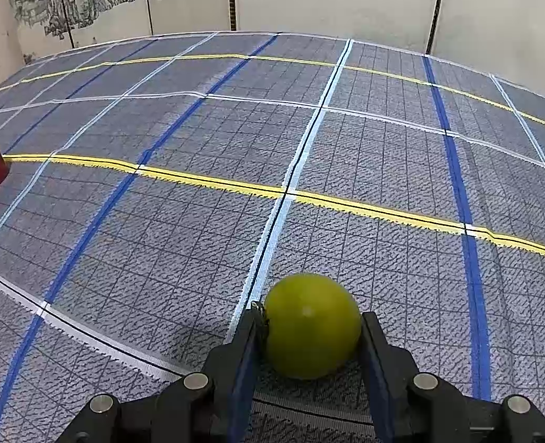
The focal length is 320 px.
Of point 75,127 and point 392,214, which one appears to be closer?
point 392,214

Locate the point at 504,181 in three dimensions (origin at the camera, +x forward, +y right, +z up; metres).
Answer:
(0.186, 0.165, 0.031)

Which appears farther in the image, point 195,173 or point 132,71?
point 132,71

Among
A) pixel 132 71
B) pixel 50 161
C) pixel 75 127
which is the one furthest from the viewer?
pixel 132 71

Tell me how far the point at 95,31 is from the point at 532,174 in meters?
1.512

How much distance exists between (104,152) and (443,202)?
242mm

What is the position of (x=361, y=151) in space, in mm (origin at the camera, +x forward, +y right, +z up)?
(206, 59, 48)

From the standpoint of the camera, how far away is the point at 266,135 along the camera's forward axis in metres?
0.221

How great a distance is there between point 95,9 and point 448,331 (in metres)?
1.504

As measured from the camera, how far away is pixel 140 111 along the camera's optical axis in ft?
0.865

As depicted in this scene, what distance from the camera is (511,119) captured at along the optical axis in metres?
0.253

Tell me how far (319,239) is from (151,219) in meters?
0.093

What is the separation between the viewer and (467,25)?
1.717 feet

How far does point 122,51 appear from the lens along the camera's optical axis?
432mm

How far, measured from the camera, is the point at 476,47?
54.3cm

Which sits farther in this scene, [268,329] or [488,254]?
[488,254]

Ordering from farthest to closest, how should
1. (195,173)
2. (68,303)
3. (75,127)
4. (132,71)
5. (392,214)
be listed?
(132,71), (75,127), (195,173), (392,214), (68,303)

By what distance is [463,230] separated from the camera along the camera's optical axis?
0.512 ft

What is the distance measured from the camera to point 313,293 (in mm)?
101

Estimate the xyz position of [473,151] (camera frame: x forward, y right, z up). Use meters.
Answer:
(0.209, 0.152, 0.057)

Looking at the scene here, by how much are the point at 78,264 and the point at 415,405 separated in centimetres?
16.8

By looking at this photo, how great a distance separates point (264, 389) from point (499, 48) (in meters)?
0.788

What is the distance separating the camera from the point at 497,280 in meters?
0.133
